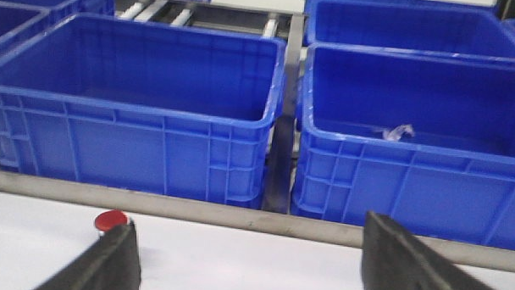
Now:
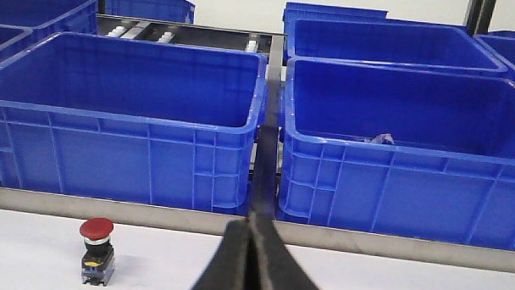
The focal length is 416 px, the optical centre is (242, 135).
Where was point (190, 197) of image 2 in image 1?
[204, 189]
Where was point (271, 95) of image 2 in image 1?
[289, 81]
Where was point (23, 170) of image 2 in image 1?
[39, 158]
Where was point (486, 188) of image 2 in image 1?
[509, 190]
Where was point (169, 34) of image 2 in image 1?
[187, 11]
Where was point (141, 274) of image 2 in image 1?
[155, 265]
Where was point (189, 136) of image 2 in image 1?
[204, 130]
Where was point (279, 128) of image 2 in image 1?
[297, 119]
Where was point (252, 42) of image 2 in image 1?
[272, 22]
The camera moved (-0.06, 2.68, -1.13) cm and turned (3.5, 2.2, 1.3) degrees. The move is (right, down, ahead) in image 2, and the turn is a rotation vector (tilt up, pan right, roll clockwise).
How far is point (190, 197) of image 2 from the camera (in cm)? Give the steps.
Match in image 1: (204, 189)
Lens distortion: small
Without the rotation = (204, 189) rotated by (-3.5, -2.2, -1.3) degrees = (189, 216)
Shift in y = 216 − 197 = 19 px
Pixels from centre = 216 − 135 = 81 px
Depth = (focal length × move down − pixels from centre × move ahead) / shift = (416 × 2.68 − 81 × (-1.13)) / 19 = (1114.88 − (-91.53)) / 19 = 1206.41 / 19 = 63.5 cm
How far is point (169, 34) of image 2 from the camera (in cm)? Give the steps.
Match in image 1: (187, 11)
Lens distortion: small
Without the rotation = (187, 11) rotated by (-3.5, -2.2, -1.3) degrees = (169, 39)
Shift in y = 39 − 34 = 5 px, too small to triangulate
Estimated depth ≈ 142.8 cm
